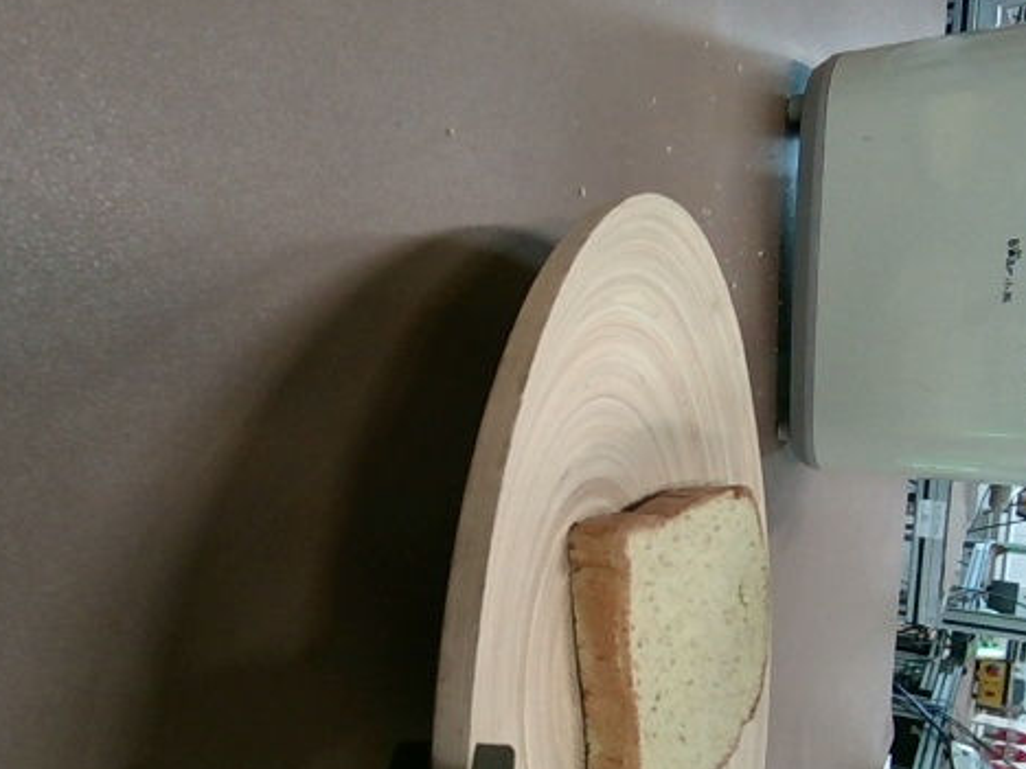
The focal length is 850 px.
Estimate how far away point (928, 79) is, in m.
0.442
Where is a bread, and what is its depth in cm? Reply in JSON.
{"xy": [698, 629], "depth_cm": 28.2}
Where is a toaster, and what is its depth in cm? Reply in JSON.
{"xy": [959, 235], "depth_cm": 45.0}
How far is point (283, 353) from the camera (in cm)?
18.2
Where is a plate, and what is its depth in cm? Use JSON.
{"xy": [652, 388], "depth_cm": 26.9}
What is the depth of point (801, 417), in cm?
51.6
